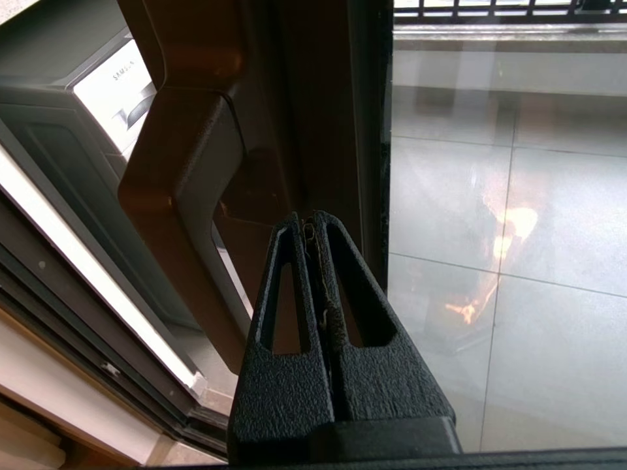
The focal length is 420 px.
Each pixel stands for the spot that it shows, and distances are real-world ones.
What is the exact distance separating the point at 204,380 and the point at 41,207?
72.4 cm

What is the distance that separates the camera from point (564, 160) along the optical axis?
4.964ft

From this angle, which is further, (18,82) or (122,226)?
(122,226)

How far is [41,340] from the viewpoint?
0.669 meters

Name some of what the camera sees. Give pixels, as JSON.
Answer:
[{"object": "brown pull handle", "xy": [185, 196]}]

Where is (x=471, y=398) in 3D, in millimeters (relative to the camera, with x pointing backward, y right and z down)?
(-1053, 387, 405)

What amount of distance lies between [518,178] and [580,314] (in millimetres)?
526

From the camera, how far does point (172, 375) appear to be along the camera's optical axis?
1002 millimetres

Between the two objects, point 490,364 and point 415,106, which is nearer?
point 490,364

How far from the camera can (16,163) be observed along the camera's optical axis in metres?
0.569

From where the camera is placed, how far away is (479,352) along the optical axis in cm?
112.3

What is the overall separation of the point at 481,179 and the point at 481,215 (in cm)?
16.8

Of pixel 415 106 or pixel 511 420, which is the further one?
pixel 415 106

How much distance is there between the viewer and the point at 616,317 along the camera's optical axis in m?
1.134

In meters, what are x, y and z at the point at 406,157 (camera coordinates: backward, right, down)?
(-1.640, 0.354, -0.298)

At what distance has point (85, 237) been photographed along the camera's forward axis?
701 mm

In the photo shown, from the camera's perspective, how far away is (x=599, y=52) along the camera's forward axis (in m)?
1.483

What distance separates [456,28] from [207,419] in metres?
1.637
